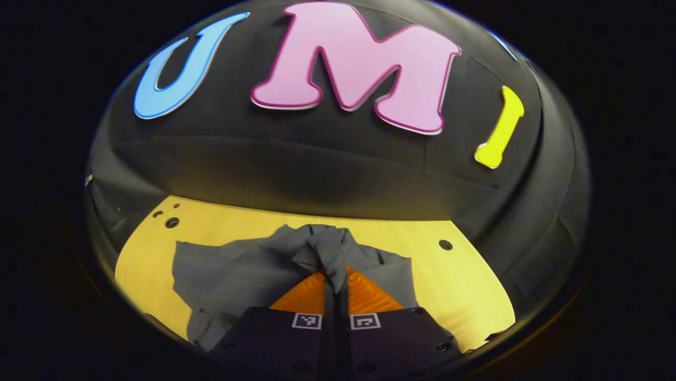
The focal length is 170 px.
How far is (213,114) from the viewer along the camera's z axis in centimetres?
22.0

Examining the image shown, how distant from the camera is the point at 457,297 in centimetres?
24.5

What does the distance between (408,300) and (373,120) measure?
1.202ft

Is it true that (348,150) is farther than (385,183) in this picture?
No

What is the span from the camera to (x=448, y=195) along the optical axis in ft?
1.404

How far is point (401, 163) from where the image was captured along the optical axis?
1.108ft

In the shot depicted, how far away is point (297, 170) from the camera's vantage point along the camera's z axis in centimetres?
33.9

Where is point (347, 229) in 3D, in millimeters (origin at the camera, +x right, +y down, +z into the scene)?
(26, 100, 418)

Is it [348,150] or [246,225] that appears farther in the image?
[246,225]

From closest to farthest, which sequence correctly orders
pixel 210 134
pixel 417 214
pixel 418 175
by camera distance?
pixel 210 134 → pixel 418 175 → pixel 417 214

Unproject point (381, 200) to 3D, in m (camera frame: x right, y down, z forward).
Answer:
(0.116, 0.016, 0.427)

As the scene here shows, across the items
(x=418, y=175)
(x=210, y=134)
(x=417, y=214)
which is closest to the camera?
(x=210, y=134)

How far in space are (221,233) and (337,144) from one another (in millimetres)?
363

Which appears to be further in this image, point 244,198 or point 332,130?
point 244,198

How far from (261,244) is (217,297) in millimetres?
167

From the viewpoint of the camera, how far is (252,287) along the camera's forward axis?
223mm

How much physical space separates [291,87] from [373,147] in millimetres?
194

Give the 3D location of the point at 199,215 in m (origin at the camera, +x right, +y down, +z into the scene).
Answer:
(-0.395, 0.068, 0.367)

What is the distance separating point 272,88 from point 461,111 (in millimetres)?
364

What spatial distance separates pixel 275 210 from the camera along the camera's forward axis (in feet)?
1.439

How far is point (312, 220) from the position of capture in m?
0.453

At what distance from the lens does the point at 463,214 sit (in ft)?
1.676

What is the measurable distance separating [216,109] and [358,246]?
453 millimetres
